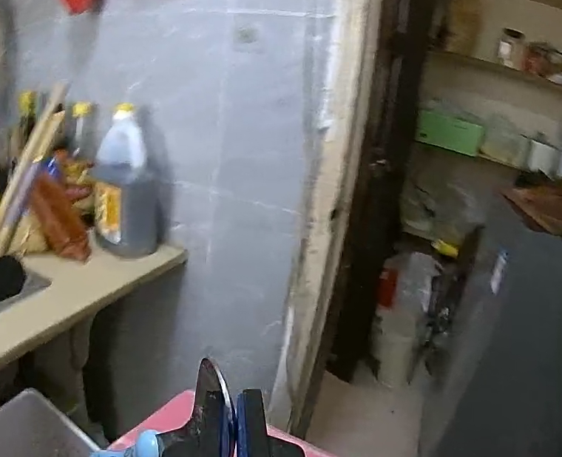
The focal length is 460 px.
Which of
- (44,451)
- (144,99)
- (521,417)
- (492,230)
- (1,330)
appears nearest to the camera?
(44,451)

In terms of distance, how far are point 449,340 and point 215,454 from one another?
1.503m

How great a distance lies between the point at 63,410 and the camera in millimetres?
826

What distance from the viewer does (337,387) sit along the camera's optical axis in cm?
161.3

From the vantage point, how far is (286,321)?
75.7 centimetres

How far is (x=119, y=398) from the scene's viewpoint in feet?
3.277

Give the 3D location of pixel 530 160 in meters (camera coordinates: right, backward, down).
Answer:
(0.966, -1.564, -0.288)

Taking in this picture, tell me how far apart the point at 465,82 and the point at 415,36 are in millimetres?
529

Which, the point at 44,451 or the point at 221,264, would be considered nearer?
the point at 44,451

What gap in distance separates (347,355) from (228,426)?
159.5 centimetres

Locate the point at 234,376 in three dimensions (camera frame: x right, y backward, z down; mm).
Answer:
(-87, -833, 281)

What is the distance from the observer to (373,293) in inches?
60.65

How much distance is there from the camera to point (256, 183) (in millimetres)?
708

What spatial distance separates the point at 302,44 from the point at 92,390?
943 millimetres

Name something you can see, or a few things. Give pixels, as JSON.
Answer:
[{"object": "spoon", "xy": [211, 370]}]

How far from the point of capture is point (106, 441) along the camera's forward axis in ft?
3.346

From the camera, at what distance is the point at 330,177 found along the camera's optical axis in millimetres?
671

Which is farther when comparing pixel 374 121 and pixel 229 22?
pixel 374 121
